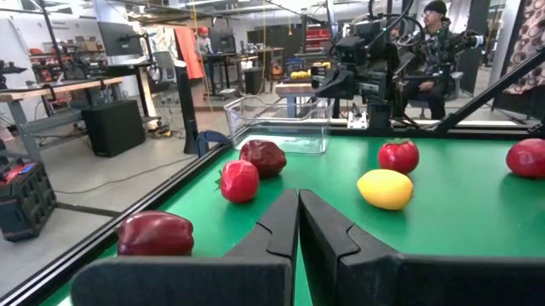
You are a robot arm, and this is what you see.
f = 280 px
> In this photo, which edge of the yellow-orange plastic lemon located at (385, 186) faces toward the small bright red fruit located at (239, 173): right or left?
a. left b. right
a
> Which direction, left or right from the camera's perspective, does the yellow-orange plastic lemon travel if someone pushes it directly toward the small bright red fruit located at (239, 173)?
a. left b. right
a
